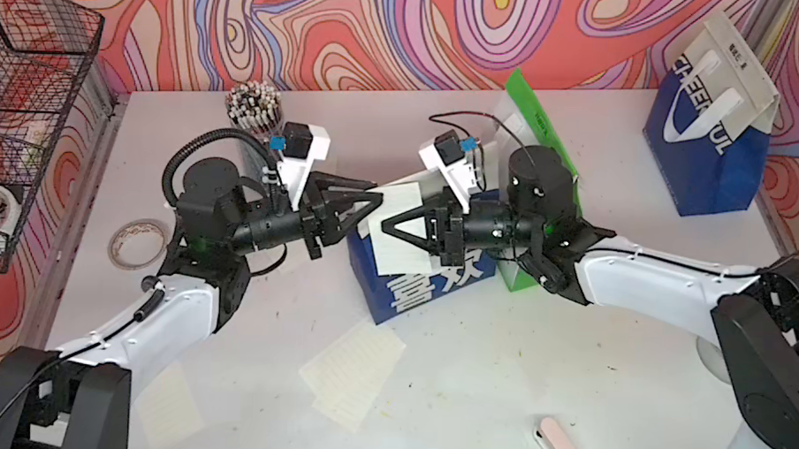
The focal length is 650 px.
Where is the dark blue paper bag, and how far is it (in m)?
(700, 159), 0.958 m
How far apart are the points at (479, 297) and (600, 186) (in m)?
0.311
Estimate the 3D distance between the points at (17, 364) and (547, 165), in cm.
51.5
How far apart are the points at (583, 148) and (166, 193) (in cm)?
76.5
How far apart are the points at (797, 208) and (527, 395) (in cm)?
56.3
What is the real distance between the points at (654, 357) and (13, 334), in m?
0.937
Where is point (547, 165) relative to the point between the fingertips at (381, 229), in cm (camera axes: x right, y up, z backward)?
18.0, 7.9, 9.6
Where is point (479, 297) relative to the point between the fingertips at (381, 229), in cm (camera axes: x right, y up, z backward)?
14.1, -11.5, -14.7
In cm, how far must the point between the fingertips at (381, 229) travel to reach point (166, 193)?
27.0
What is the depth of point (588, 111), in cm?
123.7
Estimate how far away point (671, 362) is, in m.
0.901
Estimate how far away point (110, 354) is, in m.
0.487
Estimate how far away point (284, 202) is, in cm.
72.9
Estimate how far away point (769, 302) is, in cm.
52.9
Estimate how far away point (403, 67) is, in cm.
122.2
